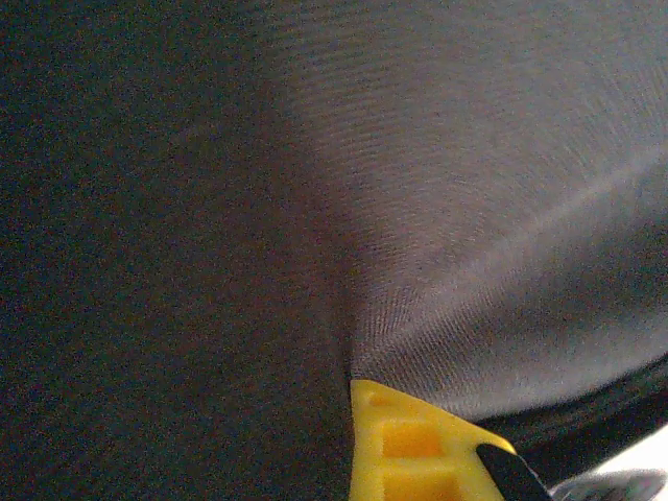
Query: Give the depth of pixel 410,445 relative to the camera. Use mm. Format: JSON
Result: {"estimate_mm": 72}
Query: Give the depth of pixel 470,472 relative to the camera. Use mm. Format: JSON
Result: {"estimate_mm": 57}
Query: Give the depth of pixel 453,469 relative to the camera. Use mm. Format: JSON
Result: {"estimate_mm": 58}
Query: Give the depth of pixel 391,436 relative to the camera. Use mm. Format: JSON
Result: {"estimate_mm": 71}
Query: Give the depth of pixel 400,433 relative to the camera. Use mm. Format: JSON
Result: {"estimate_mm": 72}
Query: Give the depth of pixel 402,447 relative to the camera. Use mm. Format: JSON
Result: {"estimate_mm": 72}
